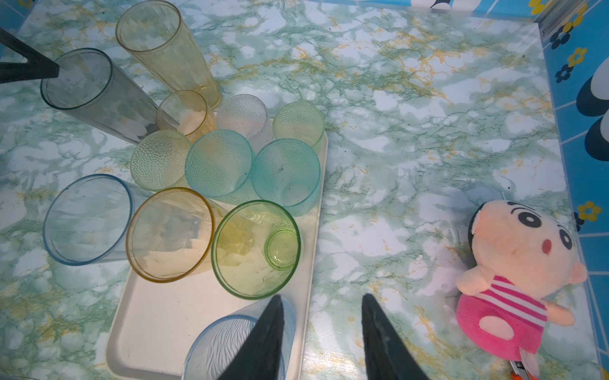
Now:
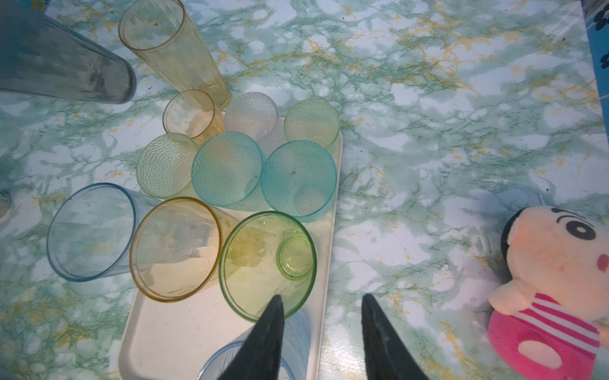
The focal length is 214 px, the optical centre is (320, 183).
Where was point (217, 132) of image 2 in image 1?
[209, 130]
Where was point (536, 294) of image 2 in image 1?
[494, 277]
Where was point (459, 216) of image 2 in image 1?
[432, 211]
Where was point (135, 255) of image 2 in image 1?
[131, 241]
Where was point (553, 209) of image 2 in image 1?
[509, 202]
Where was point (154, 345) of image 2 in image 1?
[143, 336]
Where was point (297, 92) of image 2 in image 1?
[286, 96]
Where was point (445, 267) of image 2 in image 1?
[420, 257]
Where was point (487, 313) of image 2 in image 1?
[455, 297]
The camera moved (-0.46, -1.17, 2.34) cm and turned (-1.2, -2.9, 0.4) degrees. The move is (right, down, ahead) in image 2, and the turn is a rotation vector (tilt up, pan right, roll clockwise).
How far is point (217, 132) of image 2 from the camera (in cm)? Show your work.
Match in image 1: (209, 130)
Lens distortion: small
Without the rotation = (209, 130) rotated by (1.2, 2.9, -0.4) degrees = (221, 127)
Disparity in y = 127 - 132 = -5 px, too small to triangulate
Estimated depth ≈ 29.3 cm
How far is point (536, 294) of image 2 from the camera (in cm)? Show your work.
Match in image 1: (494, 277)
Lens distortion: small
Without the rotation = (494, 277) rotated by (1.2, 2.9, -0.4) degrees = (512, 274)
Disparity in x = 512 - 536 = -24 px
Pixels from centre = 512 - 320 = 192 px
Depth = (focal length * move right - pixels from centre * move ahead) / disparity = (214 * (-0.46) - 192 * 2.34) / (-24) = (-98.44 - 449.28) / (-24) = -547.72 / (-24) = 22.8 cm
